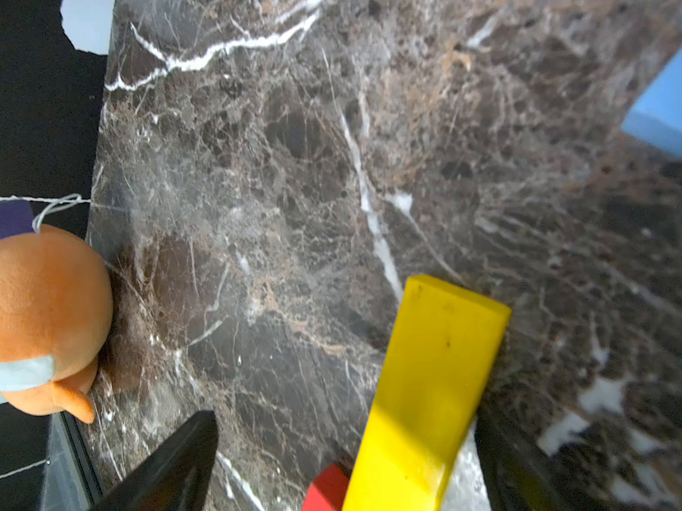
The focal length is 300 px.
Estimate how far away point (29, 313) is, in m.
0.209
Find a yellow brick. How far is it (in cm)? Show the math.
Pixel: (428, 384)
Edges: (376, 390), (473, 418)
Size in pixels = √((473 - 376)² + (418 - 390)²) = 101 px
True size ≈ 3.1 cm
Distance = focal length × true size / size in pixels = 300 × 3.1 / 101 = 9.2 cm
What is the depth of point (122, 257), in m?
0.273
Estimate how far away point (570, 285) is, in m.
0.084
